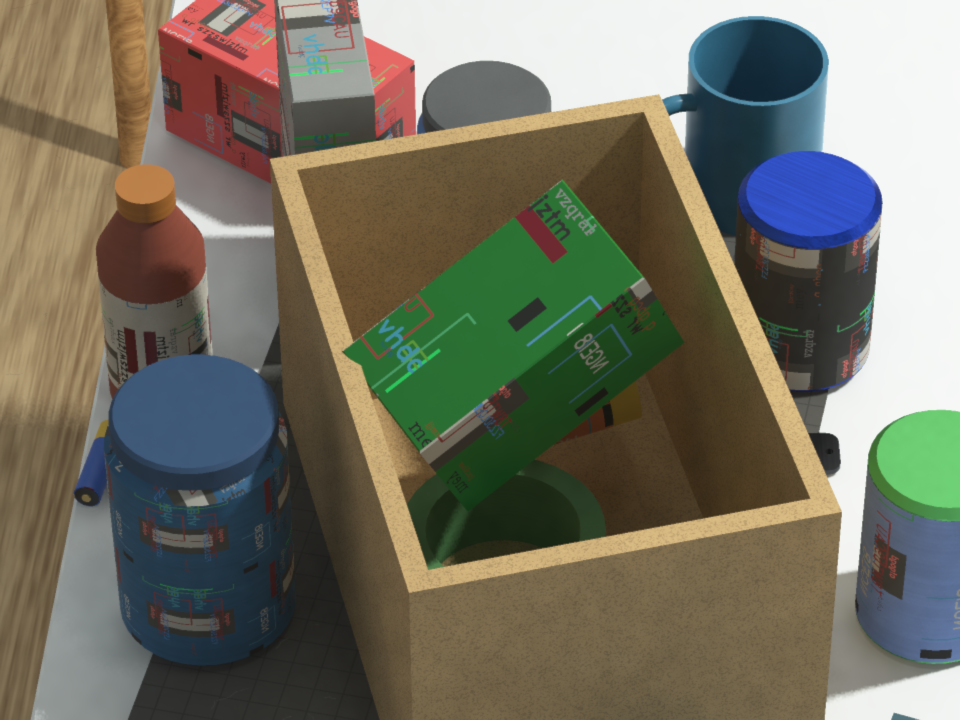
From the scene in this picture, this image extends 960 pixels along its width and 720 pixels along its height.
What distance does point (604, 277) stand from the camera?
71.66 inches

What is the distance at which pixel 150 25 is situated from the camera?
3.25 metres

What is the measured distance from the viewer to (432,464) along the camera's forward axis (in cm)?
182.7

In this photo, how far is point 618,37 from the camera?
2.28m

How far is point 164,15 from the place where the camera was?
3262 millimetres

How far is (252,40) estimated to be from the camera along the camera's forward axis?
7.093 ft

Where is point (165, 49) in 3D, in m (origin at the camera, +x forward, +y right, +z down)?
(2.177, -0.174, -0.172)

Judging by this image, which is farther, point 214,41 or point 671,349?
point 214,41

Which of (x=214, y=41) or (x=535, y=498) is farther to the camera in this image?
(x=214, y=41)

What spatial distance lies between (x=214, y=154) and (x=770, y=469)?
49.2 cm

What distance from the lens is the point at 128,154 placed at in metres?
3.11

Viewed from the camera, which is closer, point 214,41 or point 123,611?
point 123,611

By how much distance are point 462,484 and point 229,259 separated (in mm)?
338

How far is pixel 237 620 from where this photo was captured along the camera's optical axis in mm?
1907

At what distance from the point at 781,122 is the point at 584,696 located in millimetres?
417

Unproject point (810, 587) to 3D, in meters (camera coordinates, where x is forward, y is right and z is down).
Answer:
(1.800, 0.151, 0.104)

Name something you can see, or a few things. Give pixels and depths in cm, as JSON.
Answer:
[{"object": "can", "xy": [811, 263], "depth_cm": 199.9}, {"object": "battery", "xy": [93, 472], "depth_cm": 201.2}]

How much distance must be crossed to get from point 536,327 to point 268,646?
23.7cm
